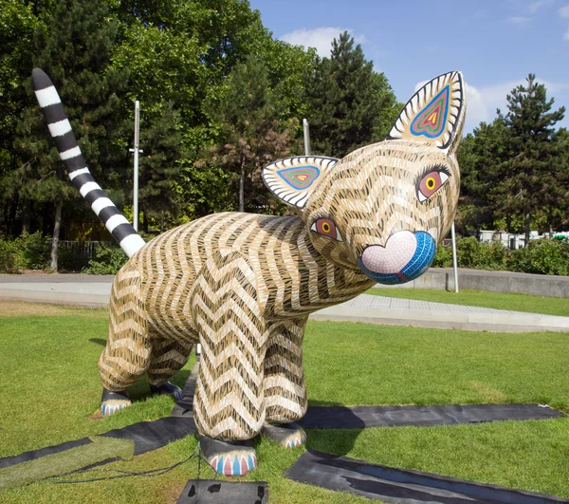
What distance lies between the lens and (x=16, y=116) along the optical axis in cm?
2011

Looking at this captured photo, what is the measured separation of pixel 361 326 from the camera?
900 cm

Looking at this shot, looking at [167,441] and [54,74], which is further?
[54,74]

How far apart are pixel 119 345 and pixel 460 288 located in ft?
46.6

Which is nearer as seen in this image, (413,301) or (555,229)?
(413,301)

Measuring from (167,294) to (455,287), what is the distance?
13.3 metres

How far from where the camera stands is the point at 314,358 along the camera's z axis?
259 inches

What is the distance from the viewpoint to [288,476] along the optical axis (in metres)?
3.04

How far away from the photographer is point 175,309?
3.28 metres

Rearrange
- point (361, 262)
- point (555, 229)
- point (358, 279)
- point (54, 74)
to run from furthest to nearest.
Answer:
1. point (555, 229)
2. point (54, 74)
3. point (358, 279)
4. point (361, 262)

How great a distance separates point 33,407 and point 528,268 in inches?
819

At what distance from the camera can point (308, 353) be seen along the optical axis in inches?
270

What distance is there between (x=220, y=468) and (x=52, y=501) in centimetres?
90

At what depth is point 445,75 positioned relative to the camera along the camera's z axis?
2.57m

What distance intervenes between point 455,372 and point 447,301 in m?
7.14

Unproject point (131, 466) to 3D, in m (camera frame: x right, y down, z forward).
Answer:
(-0.96, 1.34, 3.17)

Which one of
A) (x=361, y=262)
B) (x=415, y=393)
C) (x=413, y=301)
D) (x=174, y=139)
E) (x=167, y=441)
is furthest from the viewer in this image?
(x=174, y=139)

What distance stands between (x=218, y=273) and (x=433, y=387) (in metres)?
3.29

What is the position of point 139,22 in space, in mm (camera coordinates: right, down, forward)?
(-6404, -10162, 22391)

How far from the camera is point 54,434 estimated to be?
3.79 metres

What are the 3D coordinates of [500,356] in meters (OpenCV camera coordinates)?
(2.96, 1.43, 6.94)

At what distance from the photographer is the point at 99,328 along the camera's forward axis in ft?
26.8
